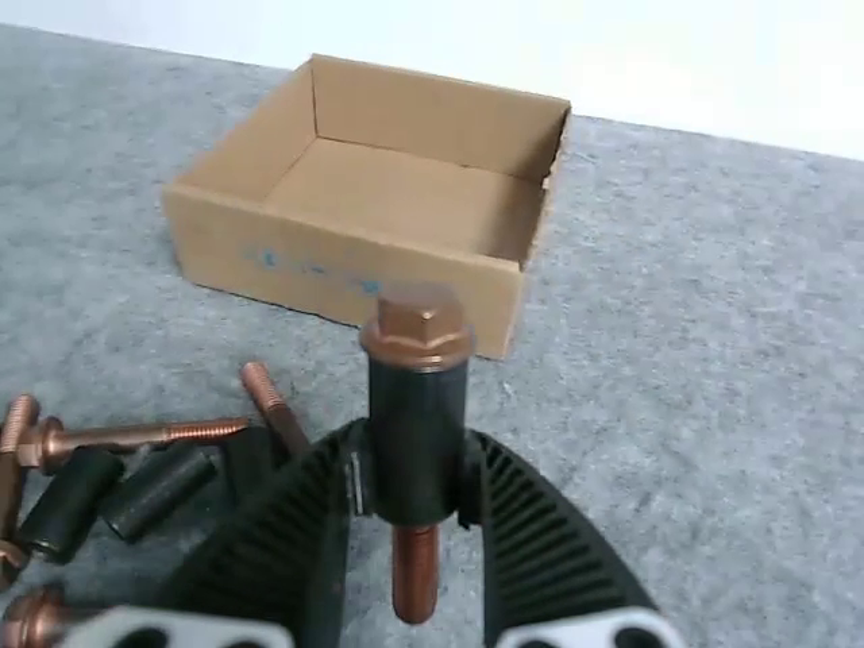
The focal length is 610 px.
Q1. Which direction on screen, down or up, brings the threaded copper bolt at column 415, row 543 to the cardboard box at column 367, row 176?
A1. Up

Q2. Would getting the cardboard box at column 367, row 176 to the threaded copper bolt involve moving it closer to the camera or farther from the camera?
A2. Closer

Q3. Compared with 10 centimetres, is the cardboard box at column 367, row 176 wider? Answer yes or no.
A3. Yes

